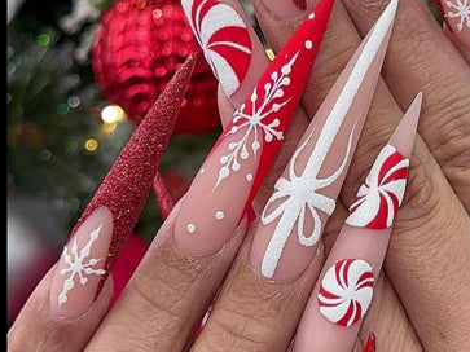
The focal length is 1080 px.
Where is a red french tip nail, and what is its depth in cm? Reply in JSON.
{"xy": [137, 165], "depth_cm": 21.1}
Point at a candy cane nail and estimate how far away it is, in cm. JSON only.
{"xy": [355, 260], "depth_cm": 21.2}
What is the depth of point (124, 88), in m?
0.229
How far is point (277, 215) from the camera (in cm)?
21.0
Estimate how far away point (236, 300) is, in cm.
21.6
